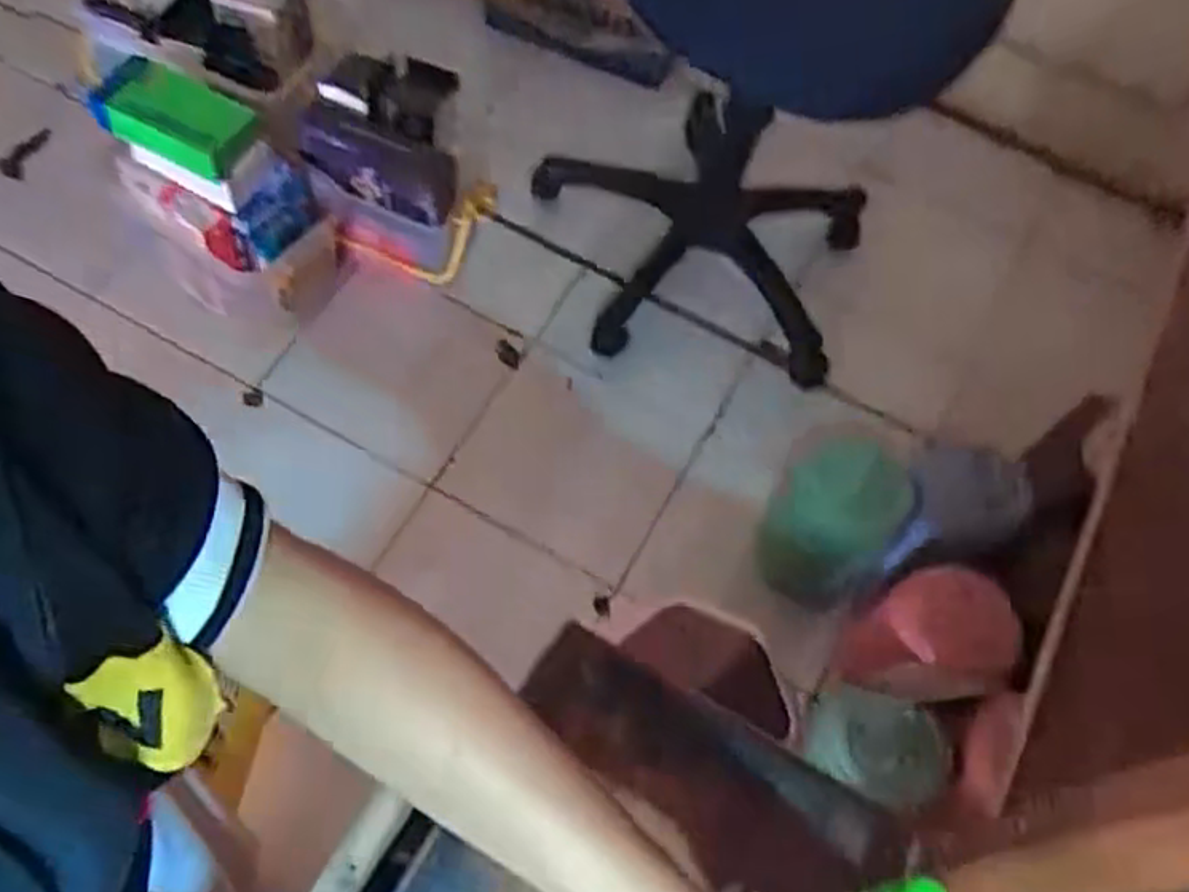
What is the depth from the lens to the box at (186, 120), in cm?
132.2
